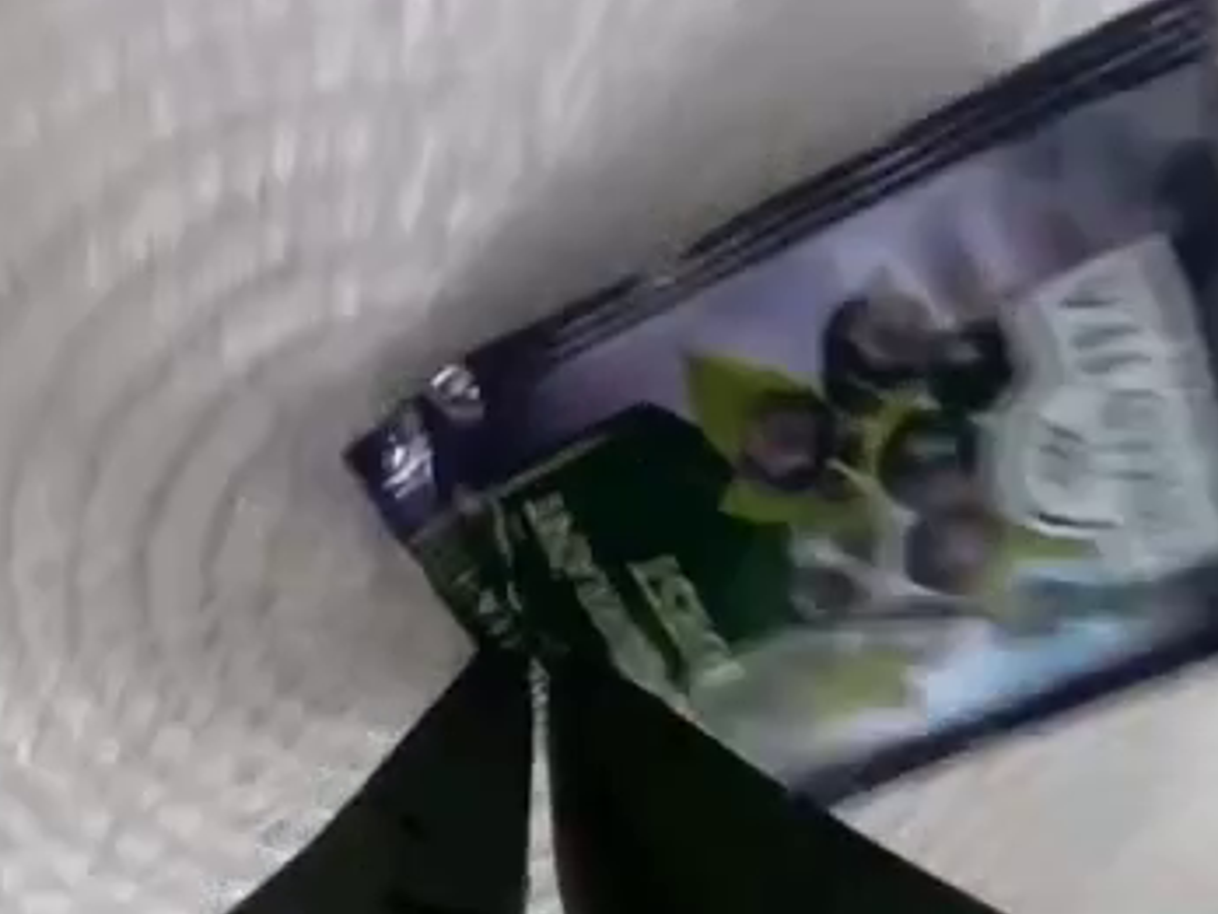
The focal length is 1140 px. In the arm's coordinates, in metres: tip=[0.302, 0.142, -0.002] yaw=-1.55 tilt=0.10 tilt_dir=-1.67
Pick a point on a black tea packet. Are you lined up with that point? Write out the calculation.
Black tea packet: at (897, 481)
Where the gripper would land: (544, 667)
Error right in the image ≈ 0.028 m
Error up in the image ≈ 0.023 m
Image right, in the arm's axes = (cos(yaw), sin(yaw)) = (cos(-1.55), sin(-1.55)) = (0.021, -1.000)
Image up, in the arm's axes = (-sin(yaw), cos(yaw)) = (1.000, 0.021)
Move = error right × image right + error up × image up = 0.028 × (0.021, -1.000) + 0.023 × (1.000, 0.021) = (0.024, -0.028) m
Goal = tip + move = (0.302, 0.142) + (0.024, -0.028) = (0.326, 0.114) m
Length of the move = √(0.024² + (-0.028)²) = 0.037 m
Lined up (within 0.02 m)? 0.037 ≥ 0.02, so no
